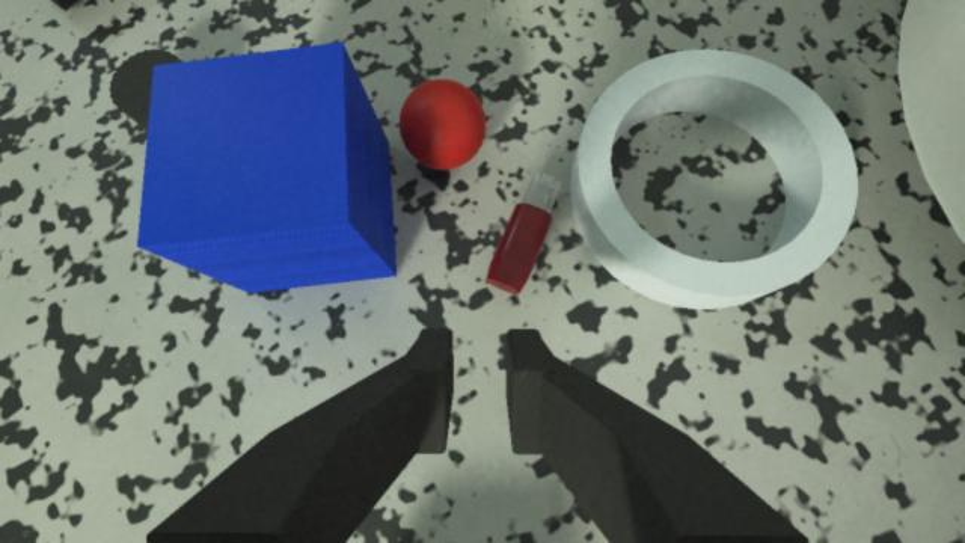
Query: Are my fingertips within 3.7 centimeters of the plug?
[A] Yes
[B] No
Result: B
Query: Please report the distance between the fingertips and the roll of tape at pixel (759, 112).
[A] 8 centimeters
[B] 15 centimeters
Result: B
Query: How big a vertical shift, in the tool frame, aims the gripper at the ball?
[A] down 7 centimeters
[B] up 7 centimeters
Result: B
